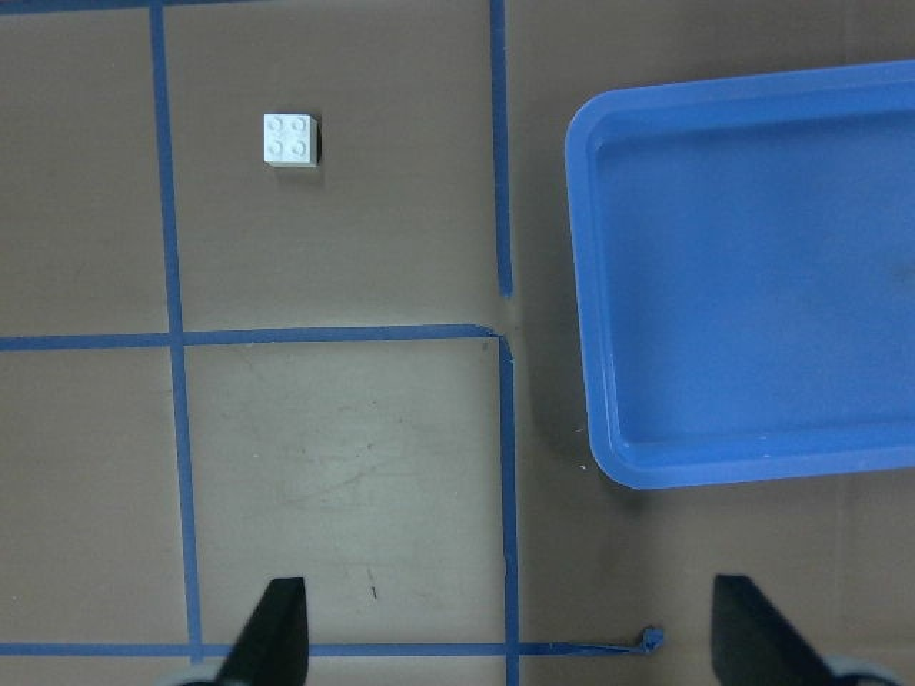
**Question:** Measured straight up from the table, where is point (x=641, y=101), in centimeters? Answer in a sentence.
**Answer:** Relative to the table, the height of point (x=641, y=101) is 3.4 centimeters.

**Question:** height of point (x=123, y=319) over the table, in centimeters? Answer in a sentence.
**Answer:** Point (x=123, y=319) is 0.0 centimeters above the table.

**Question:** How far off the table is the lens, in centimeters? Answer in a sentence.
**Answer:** The lens's height over the table is 47.8 centimeters.

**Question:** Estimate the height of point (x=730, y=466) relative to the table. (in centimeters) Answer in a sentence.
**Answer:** Measured up from the table, point (x=730, y=466) is at 2.8 centimeters.

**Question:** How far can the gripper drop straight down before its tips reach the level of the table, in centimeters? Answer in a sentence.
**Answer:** To bring its tips level with the table, the hand must descend 32.3 centimeters.

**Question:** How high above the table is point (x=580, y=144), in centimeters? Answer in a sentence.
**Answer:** Relative to the table, the height of point (x=580, y=144) is 3.3 centimeters.

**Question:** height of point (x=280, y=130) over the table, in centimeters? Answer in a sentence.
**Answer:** Relative to the table, the height of point (x=280, y=130) is 2.0 centimeters.

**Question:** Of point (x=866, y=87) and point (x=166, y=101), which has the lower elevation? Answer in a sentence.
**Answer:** Of point (x=866, y=87) and point (x=166, y=101), point (x=166, y=101) is lower.

